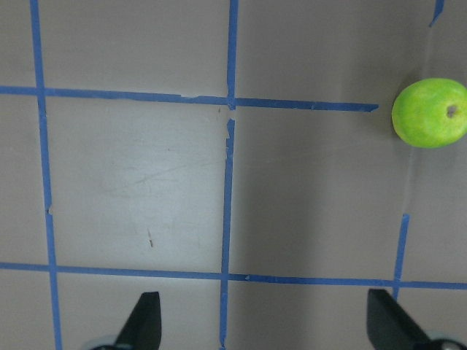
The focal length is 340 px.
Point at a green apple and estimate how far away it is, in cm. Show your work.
Pixel: (430, 109)
Edges: (429, 78), (429, 147)
Span in pixels = 147 - 78 = 69 px
Physical span ≈ 7.7 cm
Distance from the camera = focal length · physical span / span in pixels = 340 · 7.7 / 69 = 37.9 cm
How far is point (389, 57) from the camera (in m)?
0.412
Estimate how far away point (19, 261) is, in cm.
47.3
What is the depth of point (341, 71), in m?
0.416
